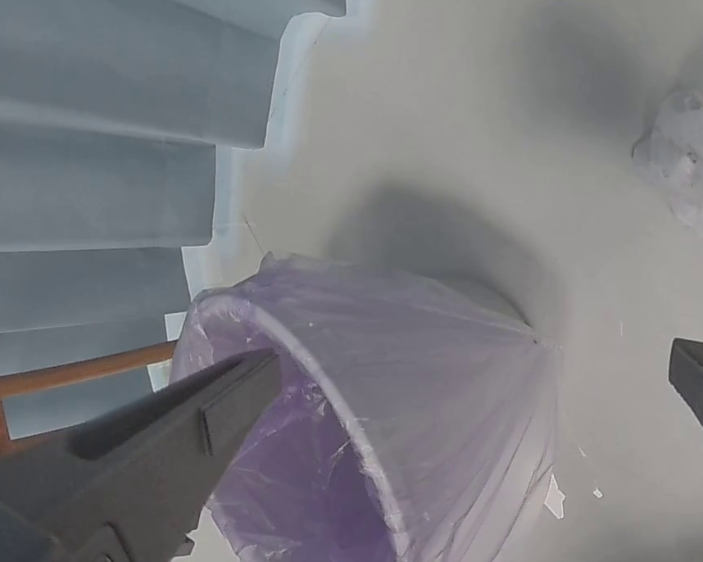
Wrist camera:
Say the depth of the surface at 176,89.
It's roughly 45.7 cm from the lens.
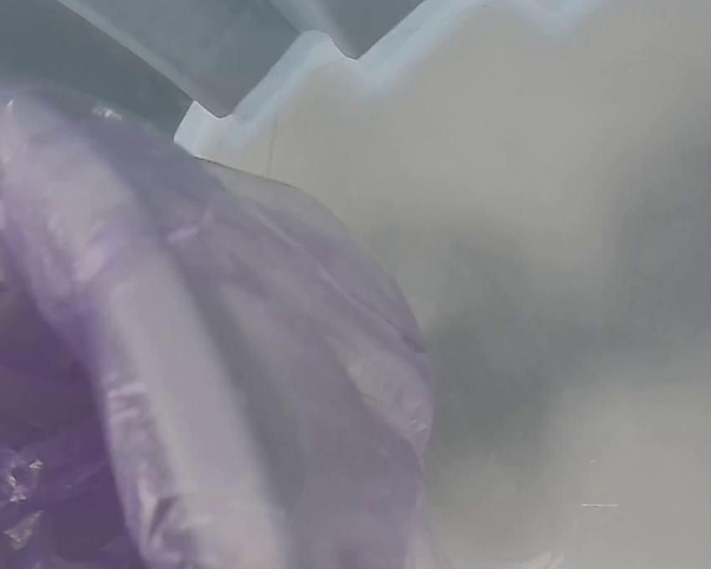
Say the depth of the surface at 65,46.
It's roughly 46.5 cm from the lens.
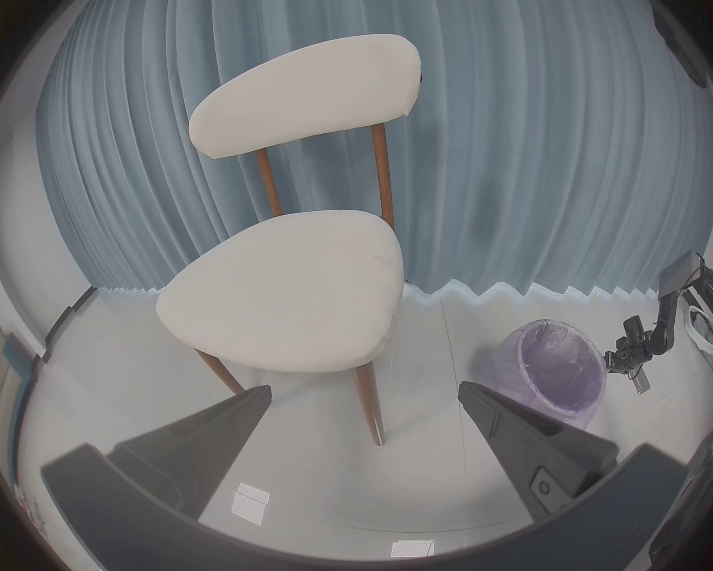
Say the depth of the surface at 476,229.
It's roughly 63.3 cm from the lens.
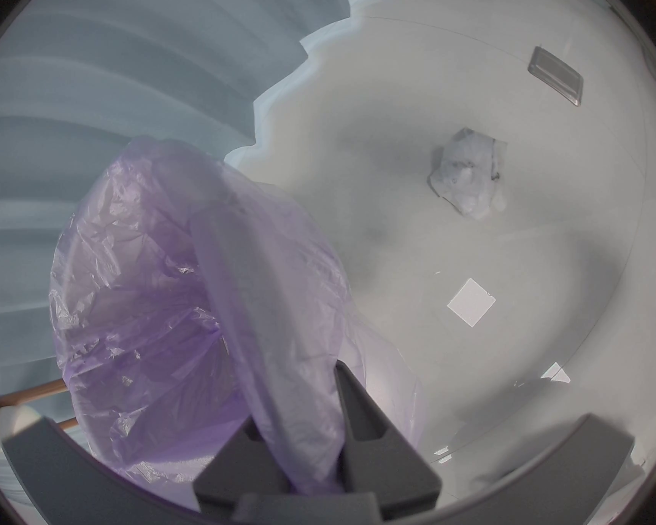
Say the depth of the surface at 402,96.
It's roughly 27.2 cm from the lens.
